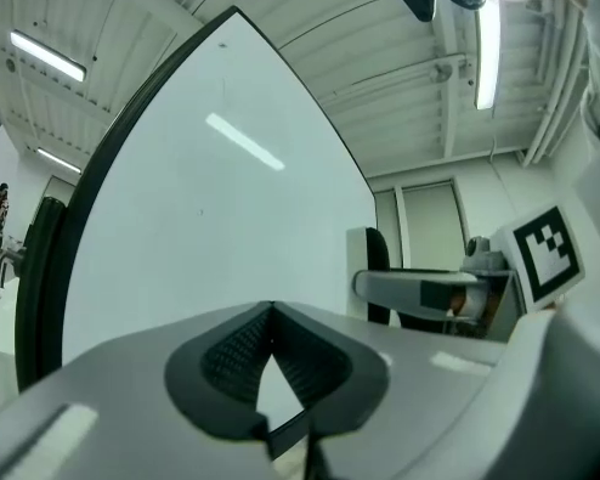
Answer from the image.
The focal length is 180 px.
Let me know the depth of pixel (441, 233). Round it.
75 inches
Let me know the depth of pixel (379, 107). Round it.
54 inches
Let me know the depth of pixel (329, 68). Round it.
43 inches
Let me know the depth of pixel (380, 243). Round it.
7 inches
